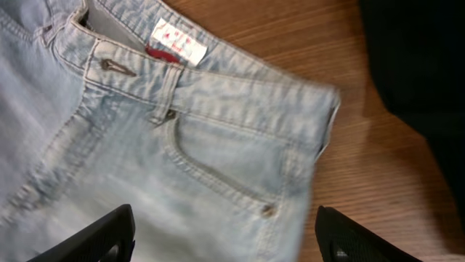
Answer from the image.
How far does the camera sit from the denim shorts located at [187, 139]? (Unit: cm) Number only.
21.0
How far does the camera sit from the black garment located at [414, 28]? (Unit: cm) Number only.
14.7
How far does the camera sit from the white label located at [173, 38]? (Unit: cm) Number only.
21.0
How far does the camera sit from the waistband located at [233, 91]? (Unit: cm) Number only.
19.8
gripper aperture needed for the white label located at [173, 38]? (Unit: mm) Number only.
18
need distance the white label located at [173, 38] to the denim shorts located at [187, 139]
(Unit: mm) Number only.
91
